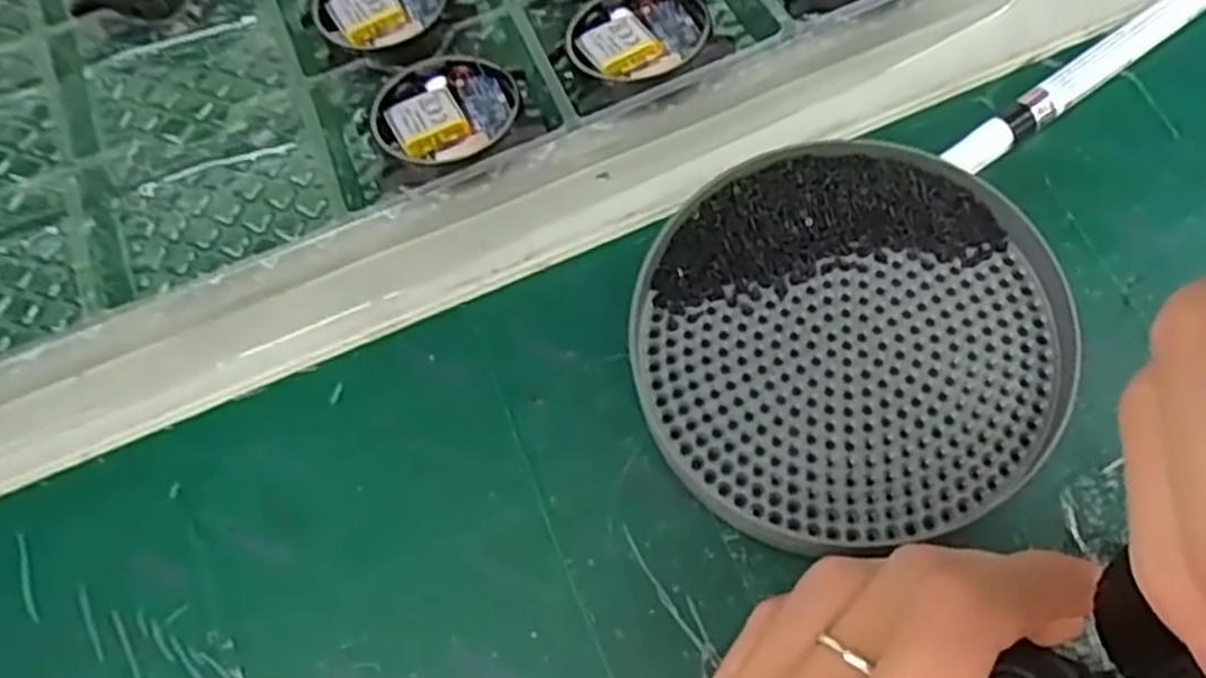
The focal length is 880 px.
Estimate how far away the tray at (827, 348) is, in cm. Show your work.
Endpoints: (629, 345), (1082, 345)
Real size ~ 12.3 cm
Size in pixels = 1082 - 629 = 453 px
Depth = focal length * real size / size in pixels = 880 * 12.3 / 453 = 23.9 cm
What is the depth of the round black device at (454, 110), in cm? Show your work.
Endpoints: (370, 109), (521, 109)
Real size ~ 4.6 cm
Size in pixels = 521 - 370 = 151 px
Depth = focal length * real size / size in pixels = 880 * 4.6 / 151 = 26.8 cm
